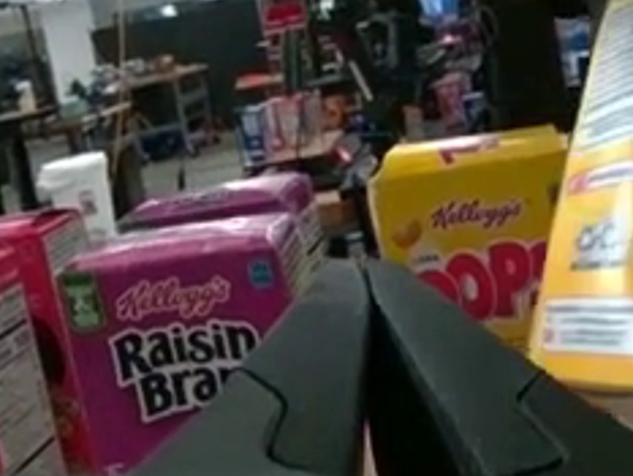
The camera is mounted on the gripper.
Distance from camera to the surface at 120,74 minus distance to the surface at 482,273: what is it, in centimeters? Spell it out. Four hundred seventy-nine centimetres.
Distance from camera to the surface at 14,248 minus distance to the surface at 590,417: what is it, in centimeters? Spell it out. Twenty-seven centimetres.
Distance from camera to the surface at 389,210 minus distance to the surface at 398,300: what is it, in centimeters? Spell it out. Twenty-four centimetres.
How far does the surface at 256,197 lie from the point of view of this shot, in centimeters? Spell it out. Thirty-four centimetres.
